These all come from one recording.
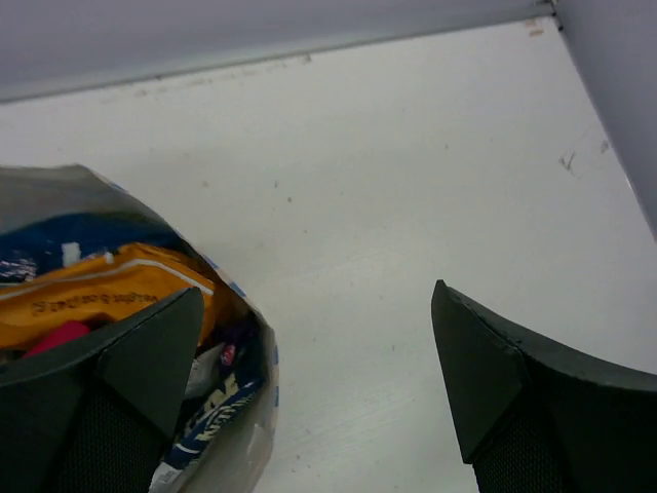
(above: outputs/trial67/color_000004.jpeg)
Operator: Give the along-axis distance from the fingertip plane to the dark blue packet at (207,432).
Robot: 1.2 cm
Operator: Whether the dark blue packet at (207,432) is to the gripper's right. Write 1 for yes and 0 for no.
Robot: 0
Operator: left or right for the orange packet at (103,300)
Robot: left
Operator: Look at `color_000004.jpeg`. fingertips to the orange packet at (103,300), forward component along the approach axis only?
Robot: 6.6 cm
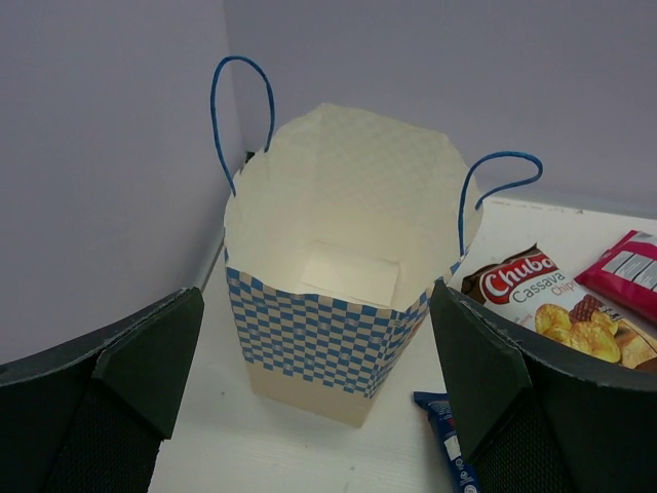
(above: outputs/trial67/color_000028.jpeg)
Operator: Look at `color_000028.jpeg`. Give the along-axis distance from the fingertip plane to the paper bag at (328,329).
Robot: 10.2 cm
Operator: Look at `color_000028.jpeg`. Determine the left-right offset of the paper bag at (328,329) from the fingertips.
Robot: right: 0.4 cm
